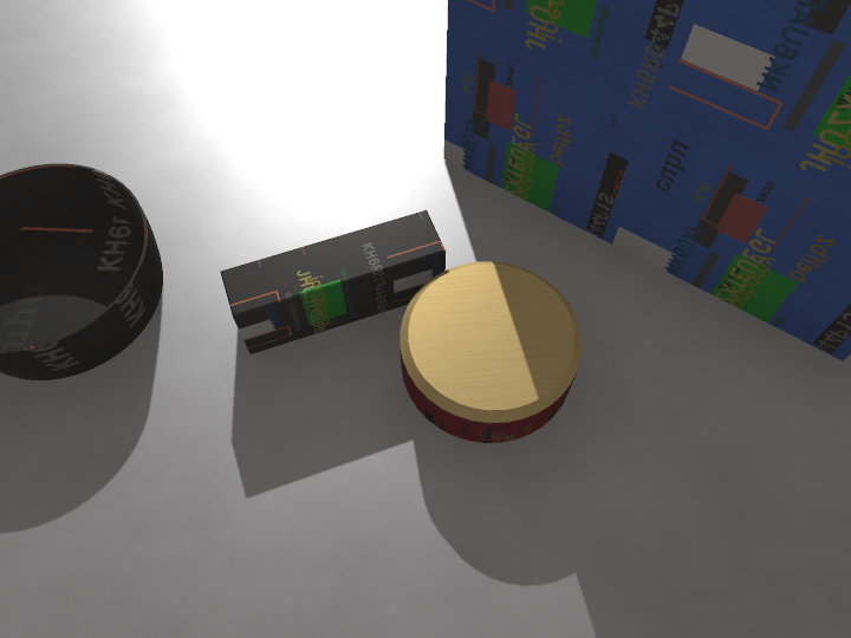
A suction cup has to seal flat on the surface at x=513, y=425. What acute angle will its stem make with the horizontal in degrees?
about 1 deg
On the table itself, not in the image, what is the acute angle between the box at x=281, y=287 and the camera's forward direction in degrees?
about 70 deg
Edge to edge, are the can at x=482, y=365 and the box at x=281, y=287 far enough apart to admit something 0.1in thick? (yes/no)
yes
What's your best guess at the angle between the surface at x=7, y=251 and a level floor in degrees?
about 0 deg
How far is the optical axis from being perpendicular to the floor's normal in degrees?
about 61 deg
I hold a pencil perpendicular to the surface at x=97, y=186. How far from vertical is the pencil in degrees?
about 87 deg
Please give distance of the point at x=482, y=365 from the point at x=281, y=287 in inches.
about 4.0in
